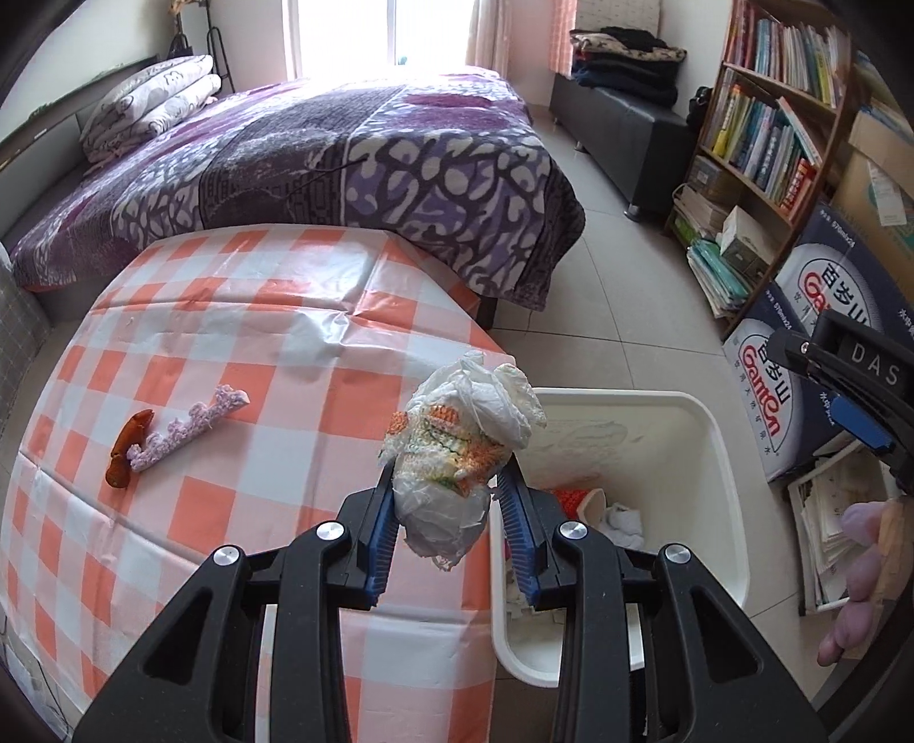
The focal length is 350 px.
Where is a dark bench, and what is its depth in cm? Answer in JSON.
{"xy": [622, 126], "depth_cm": 87.0}
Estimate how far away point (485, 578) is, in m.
0.20
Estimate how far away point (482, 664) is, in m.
0.17
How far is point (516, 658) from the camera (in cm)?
16.3
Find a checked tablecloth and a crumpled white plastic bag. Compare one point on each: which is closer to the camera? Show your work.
Checked tablecloth: pixel (240, 343), depth ≈ 28.7 cm
Crumpled white plastic bag: pixel (457, 452), depth ≈ 10.6 cm
Depths: 10.6 < 28.7
Closer to the camera: crumpled white plastic bag
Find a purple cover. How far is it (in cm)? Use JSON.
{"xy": [343, 155], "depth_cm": 39.3}
